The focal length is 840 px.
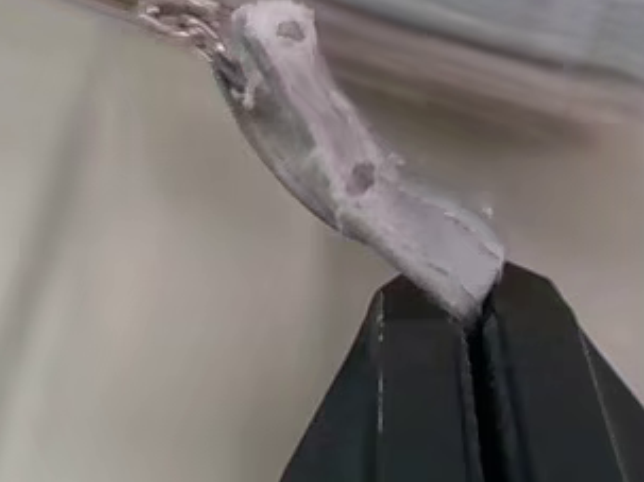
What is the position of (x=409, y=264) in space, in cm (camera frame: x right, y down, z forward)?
(0.8, 0.2, 7.9)

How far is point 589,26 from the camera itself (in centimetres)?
10.5

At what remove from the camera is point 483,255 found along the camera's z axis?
82 millimetres

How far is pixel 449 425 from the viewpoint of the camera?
6.4 cm

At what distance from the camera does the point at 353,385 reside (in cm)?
6.9

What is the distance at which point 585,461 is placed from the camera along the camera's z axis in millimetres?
61

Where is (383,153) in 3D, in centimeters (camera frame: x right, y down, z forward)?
(0.6, -0.9, 8.6)

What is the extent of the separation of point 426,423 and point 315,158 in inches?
1.18

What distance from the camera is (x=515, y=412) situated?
2.56 inches

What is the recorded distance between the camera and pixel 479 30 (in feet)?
0.335

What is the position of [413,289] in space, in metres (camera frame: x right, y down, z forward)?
(0.009, 0.005, 0.080)

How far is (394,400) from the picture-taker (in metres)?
0.067

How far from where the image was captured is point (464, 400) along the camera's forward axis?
0.219 ft
